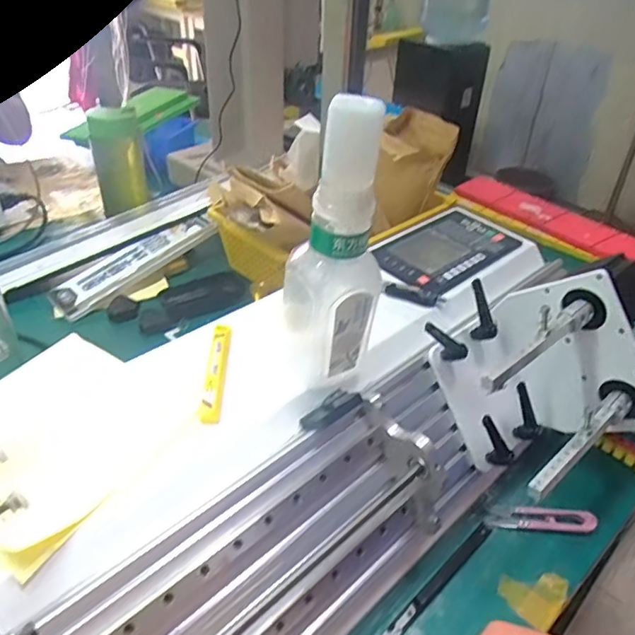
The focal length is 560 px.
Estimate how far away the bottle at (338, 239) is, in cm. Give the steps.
Opposite edges: (334, 96), (331, 386)
Physical size ≈ 20.0 cm
Apparent size = √((334 - 331)² + (386 - 96)²) = 290 px
Distance from the camera = focal length · physical size / apparent size = 560 · 20.0 / 290 = 38.6 cm
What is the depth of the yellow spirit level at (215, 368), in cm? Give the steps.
Opposite edges: (221, 324), (208, 424)
Physical size ≈ 7.8 cm
Apparent size = √((221 - 208)² + (424 - 324)²) = 101 px
Distance from the camera = focal length · physical size / apparent size = 560 · 7.8 / 101 = 43.2 cm
